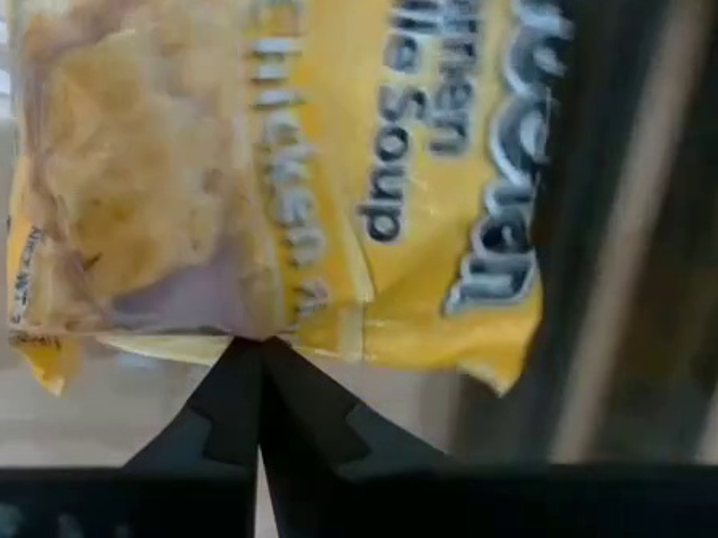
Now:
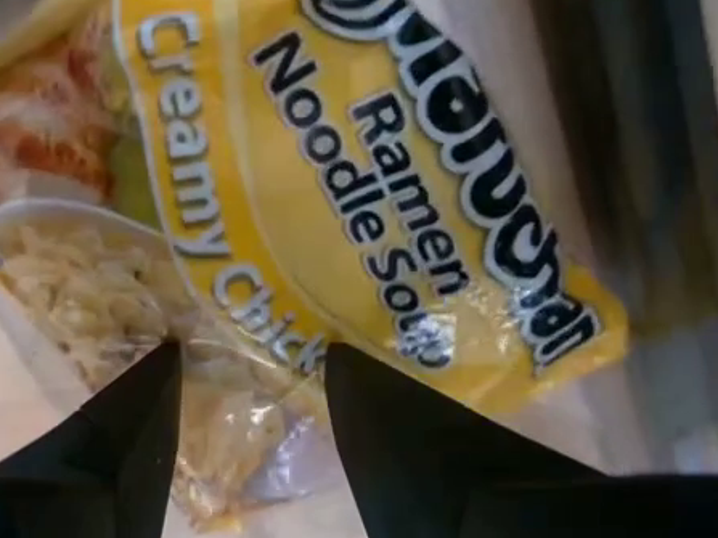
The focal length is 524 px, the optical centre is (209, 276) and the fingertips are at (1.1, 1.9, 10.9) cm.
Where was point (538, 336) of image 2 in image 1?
[483, 245]
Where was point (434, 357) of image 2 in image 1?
[385, 228]
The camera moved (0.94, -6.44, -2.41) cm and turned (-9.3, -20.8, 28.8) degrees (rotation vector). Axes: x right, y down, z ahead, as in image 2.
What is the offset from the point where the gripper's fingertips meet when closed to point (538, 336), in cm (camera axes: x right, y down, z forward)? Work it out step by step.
Match in image 1: (483, 245)
Lens distortion: small
Without the rotation = (483, 245) rotated by (9.3, 20.8, -28.8) degrees = (714, -102)
Parallax in y = -102 - 336 = -438 px
Pixels from centre = -102 - 276 = -378 px
Depth = (focal length * move down - pixels from centre * move ahead) / parallax = (524 * (-6.44) - (-378) * (-2.41)) / (-438) = (-3374.56 - 910.98) / (-438) = -4285.54 / (-438) = 9.8 cm
Right of the camera = (x - centre x) * depth / focal length = (538 - 209) * 9.8 / 524 = 6.2 cm
Down from the camera = (y - centre y) * depth / focal length = (336 - 276) * 9.8 / 524 = 1.1 cm
From the fingertips = (right, down, depth) - fingertips = (6.2, 1.1, 9.8) - (1.1, 1.9, 10.9) = (5.1, -0.8, -1.1) cm
Is that point where the fingertips would close? no
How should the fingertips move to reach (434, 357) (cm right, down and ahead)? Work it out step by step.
Match in image 1: (385, 228)
Lens distortion: small
Without the rotation = (385, 228) rotated by (9.3, 20.8, -28.8) degrees = (558, -33)
Parallax in y = -33 - 357 = -390 px
Pixels from centre = -33 - 276 = -309 px
Depth = (focal length * move down - pixels from centre * move ahead) / parallax = (524 * (-6.44) - (-309) * (-2.41)) / (-390) = (-3374.56 - 744.69) / (-390) = -4119.25 / (-390) = 10.6 cm
Right of the camera = (x - centre x) * depth / focal length = (434 - 209) * 10.6 / 524 = 4.6 cm
Down from the camera = (y - centre y) * depth / focal length = (357 - 276) * 10.6 / 524 = 1.6 cm
From the fingertips = (right, down, depth) - fingertips = (4.6, 1.6, 10.6) - (1.1, 1.9, 10.9) = (3.5, -0.3, -0.3) cm
Is that point where the fingertips would close? maybe
